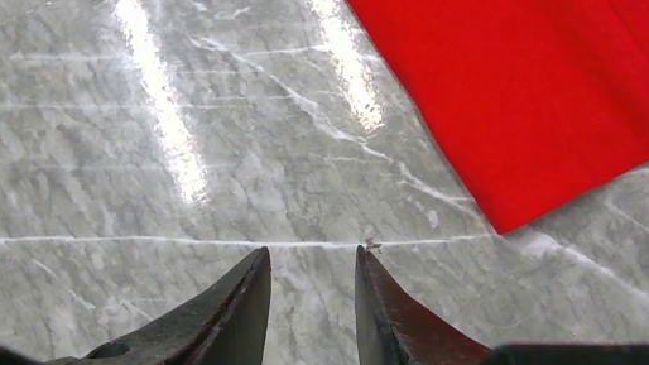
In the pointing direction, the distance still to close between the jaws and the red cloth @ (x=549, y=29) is 15.0cm.
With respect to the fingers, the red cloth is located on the right.
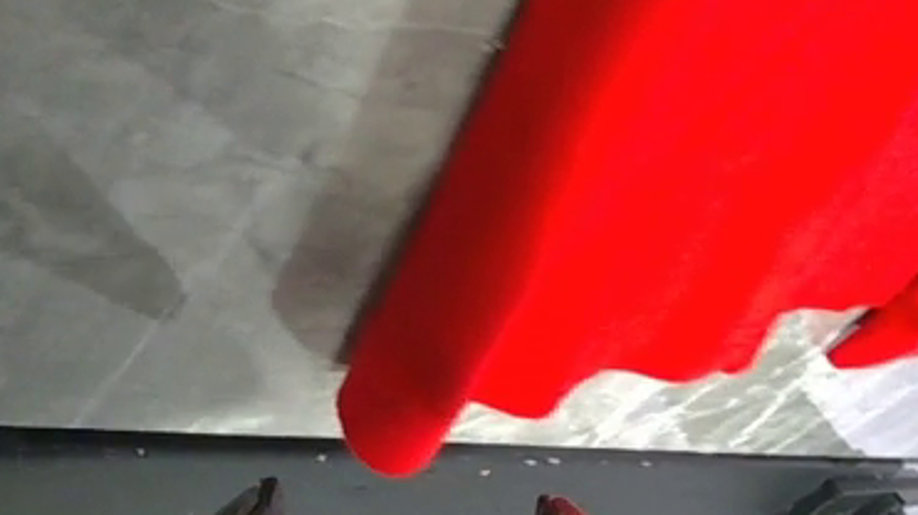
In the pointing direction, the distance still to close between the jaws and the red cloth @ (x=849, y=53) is 6.7cm.
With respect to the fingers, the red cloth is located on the right.
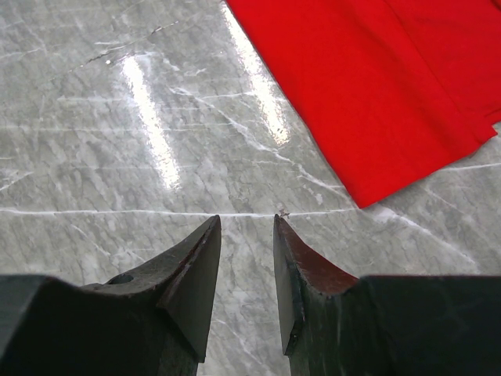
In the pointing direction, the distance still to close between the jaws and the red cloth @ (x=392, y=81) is 15.0cm.
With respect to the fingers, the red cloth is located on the right.
